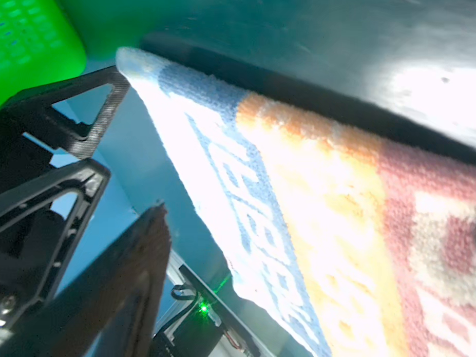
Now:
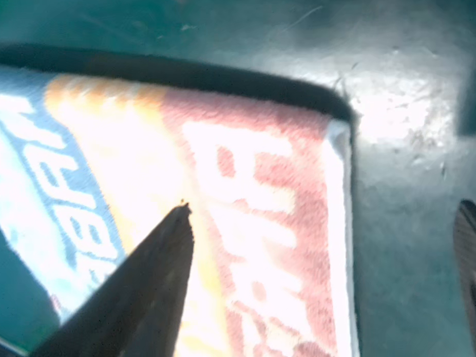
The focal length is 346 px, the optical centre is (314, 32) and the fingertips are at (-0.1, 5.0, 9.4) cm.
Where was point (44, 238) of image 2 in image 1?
[223, 218]
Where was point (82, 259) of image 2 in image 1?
[256, 251]
